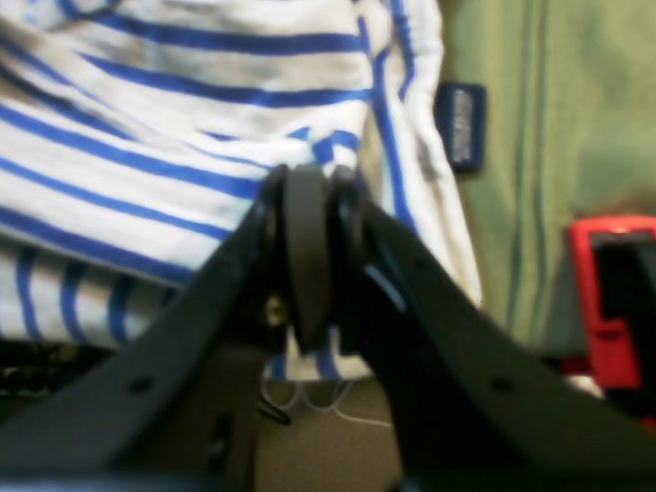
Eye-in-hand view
Depth reading at the small dark blue tag at pixel <461, 127> (inches)?
6.4 inches.

Which sits further from the lens, the point at <352, 466> or the point at <442, 201>?
The point at <352, 466>.

Has the point at <175, 171> got more than 3 inches of space between it and the camera?
Yes.

For this image, determine the depth of the point at <208, 149>. Use inches.
6.1 inches.

